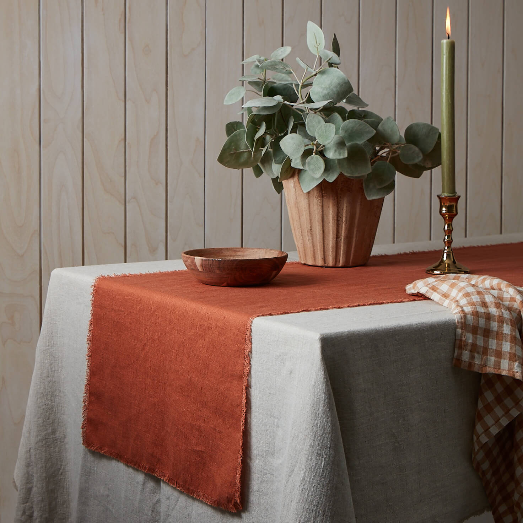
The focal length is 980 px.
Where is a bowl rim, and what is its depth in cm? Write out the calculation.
Location: (230, 258)
Edge pixels: (181, 253), (288, 254)
Size in the image = sqrt((288 - 181)^2 + (254 - 253)^2) = 107 px
True size ≈ 16.1 cm
Distance from the camera = focal length * true size / size in the image = 980 * 16.1 / 107 = 147.5 cm
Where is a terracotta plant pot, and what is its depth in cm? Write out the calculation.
Location: (332, 222)
Edge pixels: (283, 183), (370, 251)
Size in the image = sqrt((370 - 283)^2 + (251 - 183)^2) = 110 px
True size ≈ 18.3 cm
Distance from the camera = focal length * true size / size in the image = 980 * 18.3 / 110 = 163.0 cm
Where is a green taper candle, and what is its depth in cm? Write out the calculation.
Location: (447, 116)
Edge pixels: (447, 7), (447, 195)
Size in the image = 195 - 7 = 188 px
True size ≈ 28.7 cm
Distance from the camera = focal length * true size / size in the image = 980 * 28.7 / 188 = 149.6 cm
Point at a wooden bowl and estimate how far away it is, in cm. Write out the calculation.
Location: (233, 265)
Edge pixels: (185, 265), (283, 265)
Size in the image = 283 - 185 = 98 px
True size ≈ 14.1 cm
Distance from the camera = focal length * true size / size in the image = 980 * 14.1 / 98 = 141.0 cm
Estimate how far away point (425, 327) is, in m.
1.21
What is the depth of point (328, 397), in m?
1.13
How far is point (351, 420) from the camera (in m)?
1.16
